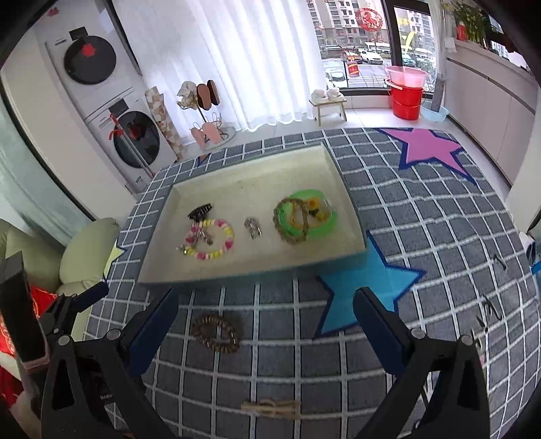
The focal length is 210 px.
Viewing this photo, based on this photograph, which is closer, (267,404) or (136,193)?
(267,404)

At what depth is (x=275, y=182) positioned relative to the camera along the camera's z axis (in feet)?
1.071

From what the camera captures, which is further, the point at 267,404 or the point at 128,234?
the point at 128,234

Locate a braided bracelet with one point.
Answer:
(304, 220)

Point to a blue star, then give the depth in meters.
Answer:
(378, 275), 0.195 meters

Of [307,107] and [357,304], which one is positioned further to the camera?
[307,107]

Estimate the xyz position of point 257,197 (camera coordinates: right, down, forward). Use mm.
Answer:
(-11, -51, 315)

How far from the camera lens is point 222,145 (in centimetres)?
172.8

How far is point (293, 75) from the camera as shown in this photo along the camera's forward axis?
1.343m

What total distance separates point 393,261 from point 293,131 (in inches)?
63.61

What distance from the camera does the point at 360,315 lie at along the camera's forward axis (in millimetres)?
94

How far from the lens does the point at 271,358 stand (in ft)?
0.577

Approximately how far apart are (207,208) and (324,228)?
0.182 metres

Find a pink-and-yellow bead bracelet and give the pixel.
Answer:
[227, 236]

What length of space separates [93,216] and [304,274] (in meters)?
1.043

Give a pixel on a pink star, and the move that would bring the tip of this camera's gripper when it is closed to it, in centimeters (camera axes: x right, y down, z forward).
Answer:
[429, 149], offset (31.4, -19.2, 15.1)

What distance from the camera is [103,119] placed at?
95.5 centimetres

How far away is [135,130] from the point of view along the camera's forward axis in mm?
1271

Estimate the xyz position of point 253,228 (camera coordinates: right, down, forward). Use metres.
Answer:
(-0.015, -0.003, 0.272)

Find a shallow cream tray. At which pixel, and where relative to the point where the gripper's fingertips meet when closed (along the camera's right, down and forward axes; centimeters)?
(159, 257), offset (-16.7, 0.5, 16.6)

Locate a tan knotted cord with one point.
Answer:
[271, 407]

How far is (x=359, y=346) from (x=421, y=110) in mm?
2063

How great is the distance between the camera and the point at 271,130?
167.7 cm
